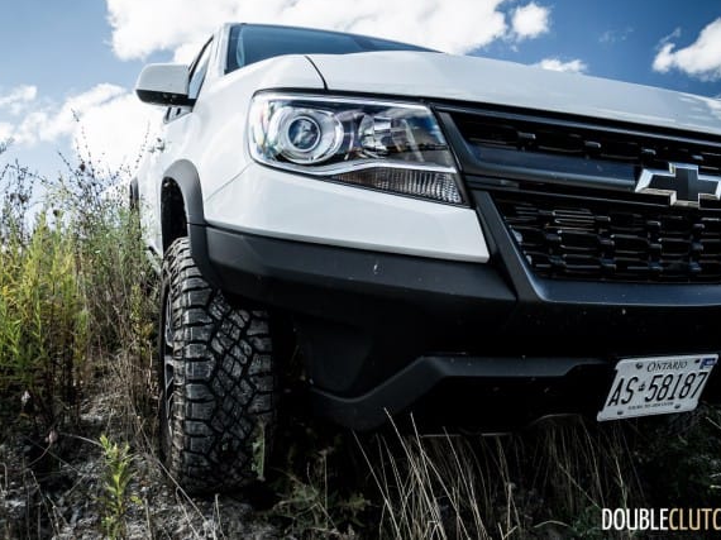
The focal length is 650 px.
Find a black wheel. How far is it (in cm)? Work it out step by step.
Position in the image: (213, 382)
Edges: (185, 238), (225, 488)
Span in the image = sqrt((225 - 185)^2 + (488 - 238)^2) = 253 px
Physical span ≈ 66.3 cm
Depth = focal length * physical span / span in the image = 650 * 66.3 / 253 = 170.3 cm
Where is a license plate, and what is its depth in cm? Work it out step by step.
Position in the image: (657, 386)
Edges: (597, 414), (717, 361)
Span in the image = sqrt((717 - 597)^2 + (414 - 361)^2) = 131 px
Physical span ≈ 32.2 cm
Depth = focal length * physical span / span in the image = 650 * 32.2 / 131 = 159.8 cm
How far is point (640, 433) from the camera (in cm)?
236.1
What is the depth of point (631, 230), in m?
1.528
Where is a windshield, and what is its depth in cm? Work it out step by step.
Position in the image: (300, 44)
Edges: (229, 44), (429, 49)
Span in the image = sqrt((429 - 229)^2 + (49 - 44)^2) = 200 px
Physical span ≈ 82.2 cm
Depth = focal length * physical span / span in the image = 650 * 82.2 / 200 = 267.1 cm
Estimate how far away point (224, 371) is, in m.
1.696
